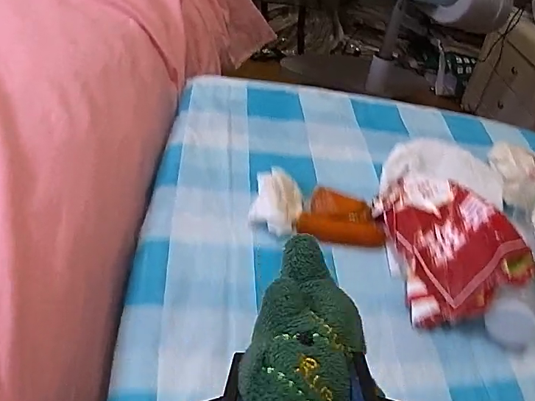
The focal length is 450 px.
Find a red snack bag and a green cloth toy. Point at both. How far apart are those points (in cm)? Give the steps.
Red snack bag: at (458, 248), depth: about 29.4 cm
Green cloth toy: at (294, 371), depth: about 9.6 cm
Difference in the image plane: about 11.5 cm
Depth difference = 29.4 - 9.6 = 19.8 cm
Total distance = sqrt(difference in the image plane^2 + depth difference^2) = sqrt(11.5^2 + 19.8^2) = 22.9 cm
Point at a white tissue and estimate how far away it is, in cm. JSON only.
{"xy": [278, 204], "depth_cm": 31.5}
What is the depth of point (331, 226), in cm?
31.6
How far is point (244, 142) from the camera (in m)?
0.38
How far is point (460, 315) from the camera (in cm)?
27.4
